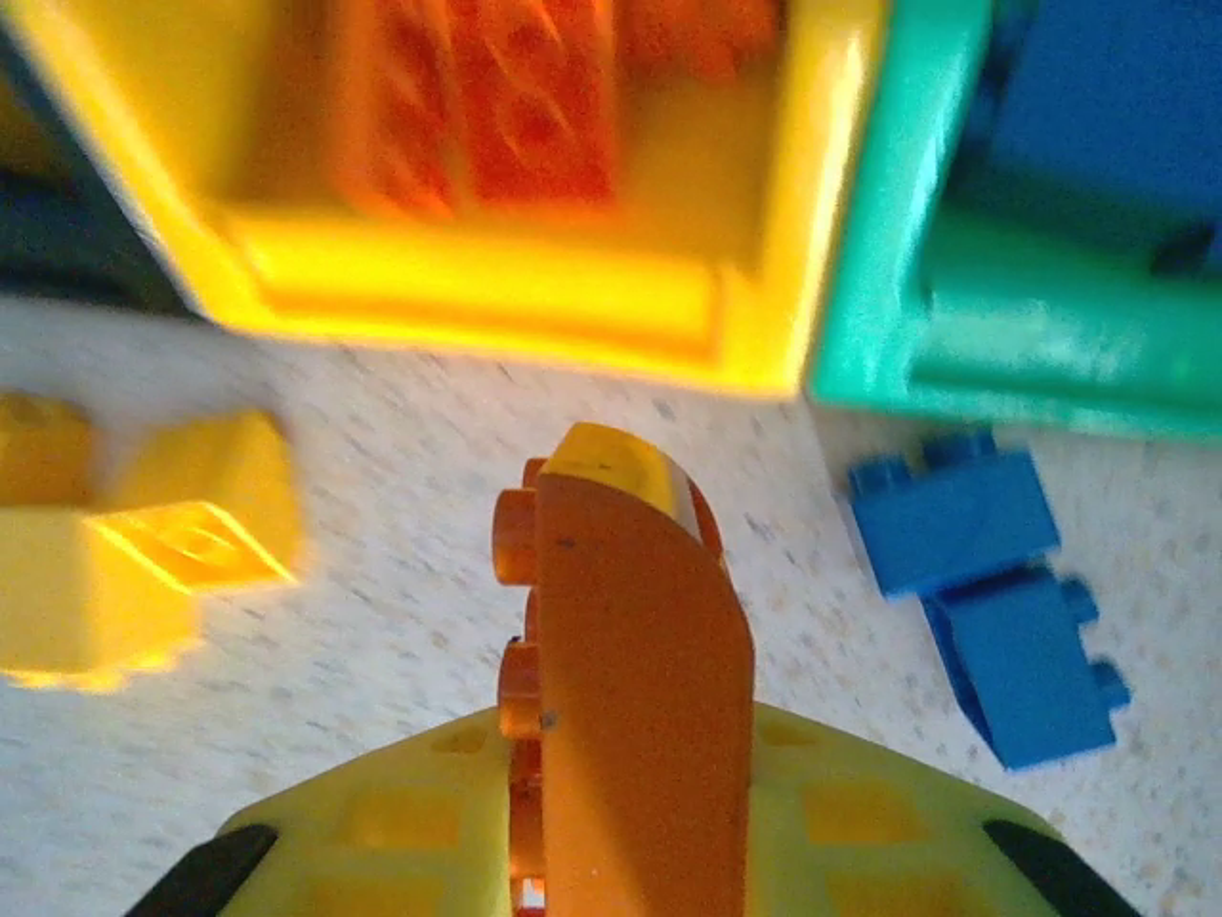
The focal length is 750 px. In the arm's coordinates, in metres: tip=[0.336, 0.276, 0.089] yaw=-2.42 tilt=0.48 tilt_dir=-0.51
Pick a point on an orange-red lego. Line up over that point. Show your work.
Orange-red lego: at (631, 652)
Where the gripper would land: (624, 743)
Error right in the image ≈ 0.004 m
Error up in the image ≈ 0.017 m
Image right, in the arm's axes = (cos(yaw), sin(yaw)) = (cos(-2.42), sin(-2.42)) = (-0.751, -0.661)
Image up, in the arm's axes = (-sin(yaw), cos(yaw)) = (0.661, -0.751)
Move = error right · image right + error up · image up = 0.004 · (-0.751, -0.661) + 0.017 · (0.661, -0.751) = (0.008, -0.015) m
Goal = tip + move = (0.336, 0.276) + (0.008, -0.015) = (0.344, 0.261) m
Distance to move = √(0.008² + (-0.015)²) = 0.017 m
Already lined up (within 0.02 m)? 0.017 < 0.02, so yes
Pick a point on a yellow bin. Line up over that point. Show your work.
Yellow bin: at (518, 287)
Where the gripper would land: (624, 743)
Error right in the image ≈ -0.025 m
Error up in the image ≈ 0.066 m
Image right, in the arm's axes = (cos(yaw), sin(yaw)) = (cos(-2.42), sin(-2.42)) = (-0.751, -0.661)
Image up, in the arm's axes = (-sin(yaw), cos(yaw)) = (0.661, -0.751)
Move = error right · image right + error up · image up = -0.025 · (-0.751, -0.661) + 0.066 · (0.661, -0.751) = (0.062, -0.033) m
Goal = tip + move = (0.336, 0.276) + (0.062, -0.033) = (0.398, 0.243) m
Distance to move = √(0.062² + (-0.033)²) = 0.070 m
Already lined up (within 0.02 m)? 0.070 ≥ 0.02, so no
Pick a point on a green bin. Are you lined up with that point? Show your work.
Green bin: at (898, 287)
Where the gripper would land: (624, 743)
Error right in the image ≈ 0.037 m
Error up in the image ≈ 0.060 m
Image right, in the arm's axes = (cos(yaw), sin(yaw)) = (cos(-2.42), sin(-2.42)) = (-0.751, -0.661)
Image up, in the arm's axes = (-sin(yaw), cos(yaw)) = (0.661, -0.751)
Move = error right · image right + error up · image up = 0.037 · (-0.751, -0.661) + 0.060 · (0.661, -0.751) = (0.012, -0.070) m
Goal = tip + move = (0.336, 0.276) + (0.012, -0.070) = (0.348, 0.206) m
Distance to move = √(0.012² + (-0.070)²) = 0.071 m
Lined up (within 0.02 m)? 0.071 ≥ 0.02, so no
